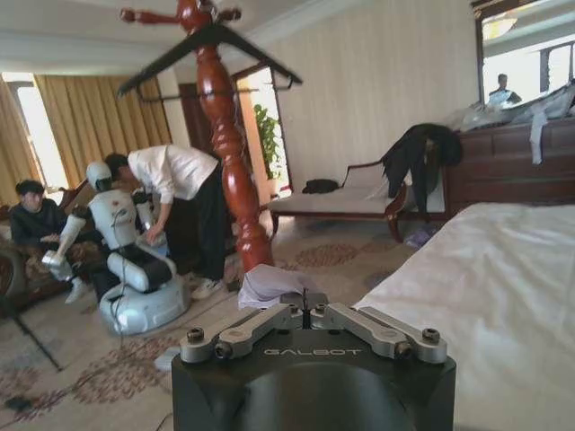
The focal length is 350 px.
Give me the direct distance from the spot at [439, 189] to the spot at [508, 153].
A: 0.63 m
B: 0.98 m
A
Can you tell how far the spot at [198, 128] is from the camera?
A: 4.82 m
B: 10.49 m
A
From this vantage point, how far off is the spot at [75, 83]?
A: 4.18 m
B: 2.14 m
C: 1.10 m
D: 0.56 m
A
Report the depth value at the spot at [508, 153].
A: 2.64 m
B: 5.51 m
A
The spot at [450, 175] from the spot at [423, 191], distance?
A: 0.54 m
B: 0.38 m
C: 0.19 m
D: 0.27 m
B
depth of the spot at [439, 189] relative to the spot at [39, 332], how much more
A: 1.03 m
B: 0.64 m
B
